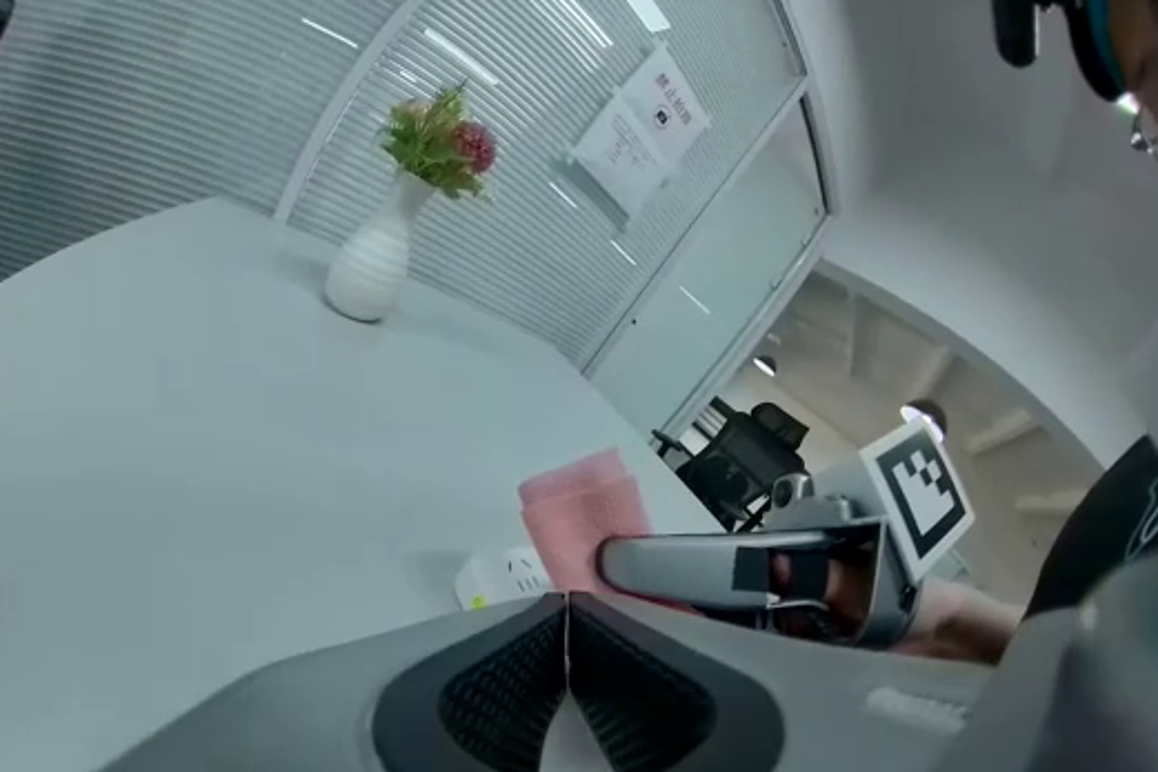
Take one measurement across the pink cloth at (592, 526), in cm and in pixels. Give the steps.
Real span ≈ 5.7 cm
Edges: (537, 548), (643, 507)
Span in pixels = √((643 - 537)² + (548 - 507)²) = 114 px
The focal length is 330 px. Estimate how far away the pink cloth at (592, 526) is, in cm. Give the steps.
Depth = focal length · real span / span in pixels = 330 · 5.7 / 114 = 16.5 cm
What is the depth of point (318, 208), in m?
0.56
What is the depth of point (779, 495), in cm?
19.0
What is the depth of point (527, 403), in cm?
53.6
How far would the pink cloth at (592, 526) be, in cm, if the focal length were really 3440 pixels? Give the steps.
Depth = focal length · real span / span in pixels = 3440 · 5.7 / 114 = 172.0 cm
